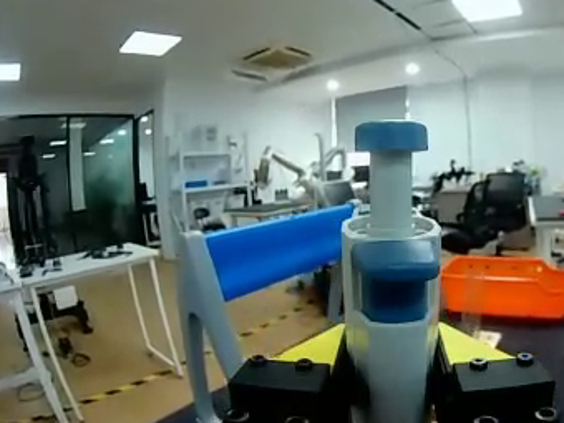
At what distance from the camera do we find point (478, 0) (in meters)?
2.403

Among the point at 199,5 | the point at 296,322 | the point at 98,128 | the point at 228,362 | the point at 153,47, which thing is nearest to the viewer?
the point at 228,362

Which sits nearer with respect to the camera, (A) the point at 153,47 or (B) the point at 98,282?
(A) the point at 153,47

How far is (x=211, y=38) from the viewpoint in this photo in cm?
356.9

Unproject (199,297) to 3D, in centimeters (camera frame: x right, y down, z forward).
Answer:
(-8.0, 7.9, 31.9)

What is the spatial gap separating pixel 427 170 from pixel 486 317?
210.39 inches

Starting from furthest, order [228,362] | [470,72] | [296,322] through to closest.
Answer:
[470,72], [296,322], [228,362]

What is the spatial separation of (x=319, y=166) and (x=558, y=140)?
3.637 m

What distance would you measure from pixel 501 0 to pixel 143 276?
16.149ft

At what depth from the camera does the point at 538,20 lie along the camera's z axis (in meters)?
2.604

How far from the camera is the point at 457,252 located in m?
2.199

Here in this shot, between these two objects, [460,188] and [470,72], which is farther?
[470,72]

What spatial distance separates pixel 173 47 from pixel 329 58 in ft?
7.058

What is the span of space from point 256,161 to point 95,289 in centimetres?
323.2

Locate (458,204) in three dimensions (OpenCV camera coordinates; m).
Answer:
(2.079, -0.068, 3.800)

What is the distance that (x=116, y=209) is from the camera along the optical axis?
5.592m

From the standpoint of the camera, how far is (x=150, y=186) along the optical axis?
593.0cm

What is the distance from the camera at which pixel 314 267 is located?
0.426 m

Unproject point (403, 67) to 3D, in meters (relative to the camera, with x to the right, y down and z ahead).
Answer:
(1.663, -2.092, 4.537)

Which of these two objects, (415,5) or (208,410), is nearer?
(208,410)

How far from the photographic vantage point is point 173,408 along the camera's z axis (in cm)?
155.4

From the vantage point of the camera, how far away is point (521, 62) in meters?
3.818

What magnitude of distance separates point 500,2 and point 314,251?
10.845ft
